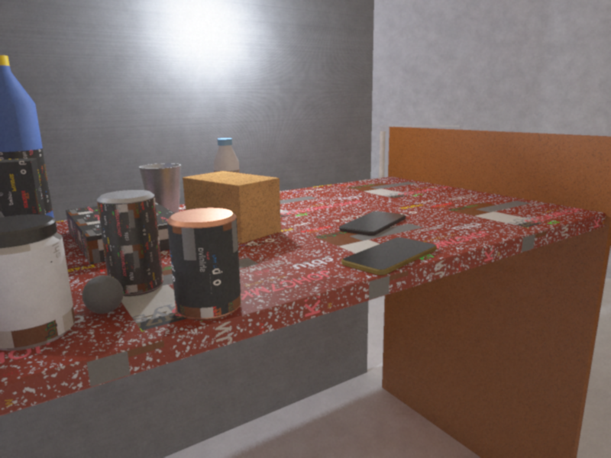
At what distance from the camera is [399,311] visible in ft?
4.96

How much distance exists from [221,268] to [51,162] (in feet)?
2.42

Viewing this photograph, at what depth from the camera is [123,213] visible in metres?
0.54

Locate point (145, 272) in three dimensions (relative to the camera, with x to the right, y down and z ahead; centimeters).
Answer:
(-19.5, 5.4, 56.9)

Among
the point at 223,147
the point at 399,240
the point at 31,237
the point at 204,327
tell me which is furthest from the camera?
the point at 223,147

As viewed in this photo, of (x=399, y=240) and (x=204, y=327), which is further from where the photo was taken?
(x=399, y=240)

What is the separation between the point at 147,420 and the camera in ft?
4.22

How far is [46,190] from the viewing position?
0.84 m

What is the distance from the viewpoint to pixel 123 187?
1124 millimetres

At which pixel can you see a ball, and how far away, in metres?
(102,294), 0.506 metres

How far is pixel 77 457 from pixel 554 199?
1.32m

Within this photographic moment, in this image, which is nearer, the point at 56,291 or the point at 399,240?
the point at 56,291

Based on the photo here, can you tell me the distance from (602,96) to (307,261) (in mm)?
2419

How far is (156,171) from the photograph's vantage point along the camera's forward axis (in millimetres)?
947

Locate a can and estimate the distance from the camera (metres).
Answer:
(131,240), 0.552 metres

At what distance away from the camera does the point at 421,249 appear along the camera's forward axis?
0.71 meters

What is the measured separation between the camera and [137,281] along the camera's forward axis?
56.6cm

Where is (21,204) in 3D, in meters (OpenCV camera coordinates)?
(-0.382, -0.033, 0.626)

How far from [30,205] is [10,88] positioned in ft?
0.92
